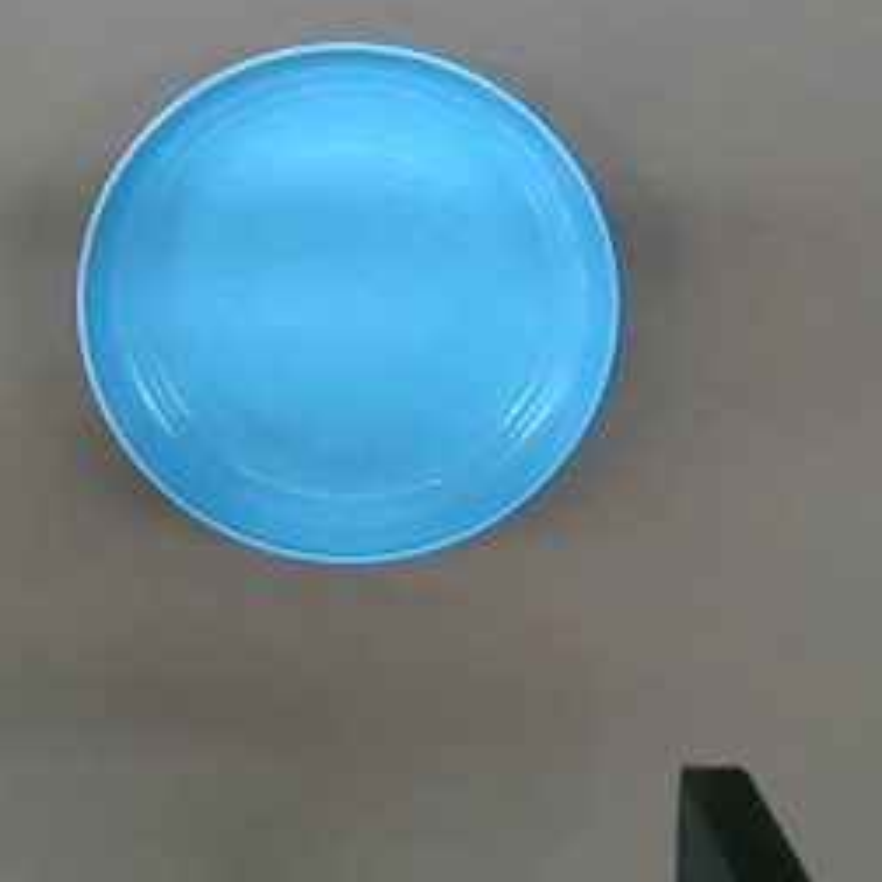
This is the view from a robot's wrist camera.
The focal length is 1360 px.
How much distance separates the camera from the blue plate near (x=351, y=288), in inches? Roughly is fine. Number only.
20
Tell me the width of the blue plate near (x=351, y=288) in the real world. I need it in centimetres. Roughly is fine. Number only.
20
